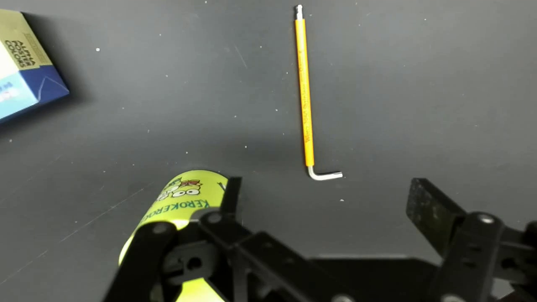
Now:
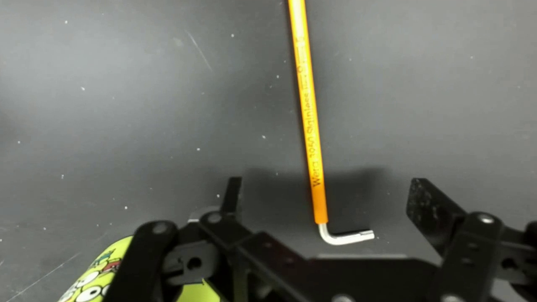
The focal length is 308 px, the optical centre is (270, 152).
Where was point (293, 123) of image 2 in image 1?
[295, 102]
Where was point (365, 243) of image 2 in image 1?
[336, 180]
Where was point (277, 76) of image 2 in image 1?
[287, 72]
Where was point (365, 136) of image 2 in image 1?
[339, 112]
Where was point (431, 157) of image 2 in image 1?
[379, 126]
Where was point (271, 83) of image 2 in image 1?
[282, 77]
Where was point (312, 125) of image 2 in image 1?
[307, 103]
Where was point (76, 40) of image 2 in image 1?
[164, 45]
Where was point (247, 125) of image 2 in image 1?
[266, 102]
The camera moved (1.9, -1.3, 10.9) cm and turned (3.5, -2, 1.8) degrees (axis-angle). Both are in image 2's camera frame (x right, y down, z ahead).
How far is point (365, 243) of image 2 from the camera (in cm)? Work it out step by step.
Same point in image 1: (336, 180)
Lens distortion: small
Corrected for the turn = (336, 180) rotated by (-3.5, 2, -1.8) degrees = (349, 197)
Shift in y = 197 - 243 = -46 px
Pixels from centre = 197 - 152 = 45 px
Depth = (focal length · move down - pixels from centre · move ahead) / shift = (308 · (-1.3) - 45 · 10.9) / (-46) = (-400.4 - 490.5) / (-46) = -890.9 / (-46) = 19.4 cm
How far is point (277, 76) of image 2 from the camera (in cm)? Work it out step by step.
Same point in image 1: (287, 72)
Lens distortion: small
Corrected for the turn = (287, 72) rotated by (-3.5, 2, -1.8) degrees = (295, 91)
Shift in x = 295 - 277 = 18 px
Pixels from centre = 295 - 270 = 25 px
Depth = (focal length · move right - pixels from centre · move ahead) / shift = (308 · 1.9 - 25 · 10.9) / 18 = (585.2 - 272.5) / 18 = 312.7 / 18 = 17.4 cm
